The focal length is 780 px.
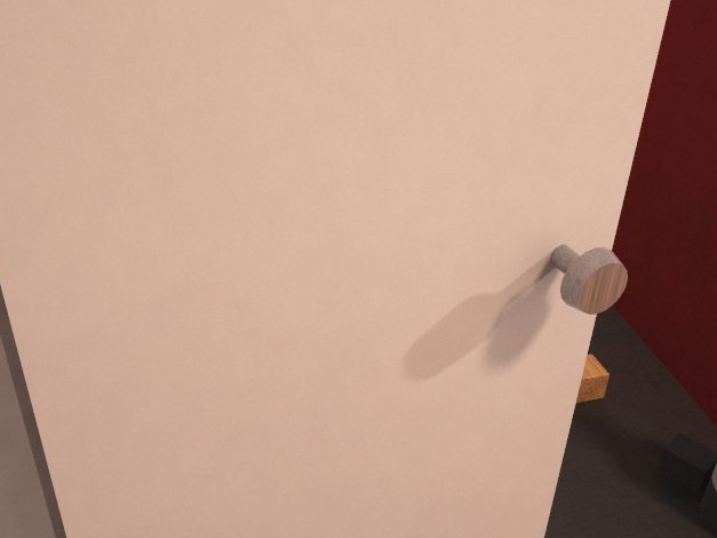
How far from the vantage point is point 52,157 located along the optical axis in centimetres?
21.9

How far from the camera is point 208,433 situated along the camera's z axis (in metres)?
0.297

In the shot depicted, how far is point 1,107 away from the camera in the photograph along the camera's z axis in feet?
0.680

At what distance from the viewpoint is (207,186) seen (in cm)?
24.5

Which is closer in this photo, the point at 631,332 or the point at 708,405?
the point at 631,332

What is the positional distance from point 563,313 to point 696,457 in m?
0.413

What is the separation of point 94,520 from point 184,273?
0.109 m

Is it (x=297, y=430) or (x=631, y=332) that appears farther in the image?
(x=631, y=332)

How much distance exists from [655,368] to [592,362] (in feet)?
0.307

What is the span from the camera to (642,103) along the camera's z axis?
307 mm

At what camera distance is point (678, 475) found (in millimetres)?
689

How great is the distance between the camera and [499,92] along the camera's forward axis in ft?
0.900

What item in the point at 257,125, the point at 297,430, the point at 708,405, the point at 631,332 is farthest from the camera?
the point at 708,405

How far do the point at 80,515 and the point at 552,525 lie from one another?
0.461 metres

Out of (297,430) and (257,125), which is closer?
(257,125)

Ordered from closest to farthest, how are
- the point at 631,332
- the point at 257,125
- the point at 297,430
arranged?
the point at 257,125 < the point at 297,430 < the point at 631,332

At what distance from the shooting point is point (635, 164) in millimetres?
1067

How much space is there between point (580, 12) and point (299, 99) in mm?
106

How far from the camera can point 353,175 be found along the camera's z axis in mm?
266

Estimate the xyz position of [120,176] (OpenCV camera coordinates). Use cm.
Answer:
(-7.0, -2.7, 23.1)

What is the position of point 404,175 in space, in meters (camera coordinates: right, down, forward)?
(0.016, -0.033, 0.275)

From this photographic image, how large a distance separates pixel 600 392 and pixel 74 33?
26.67 inches

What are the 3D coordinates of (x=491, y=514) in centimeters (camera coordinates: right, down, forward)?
(7.0, 12.9, 41.1)
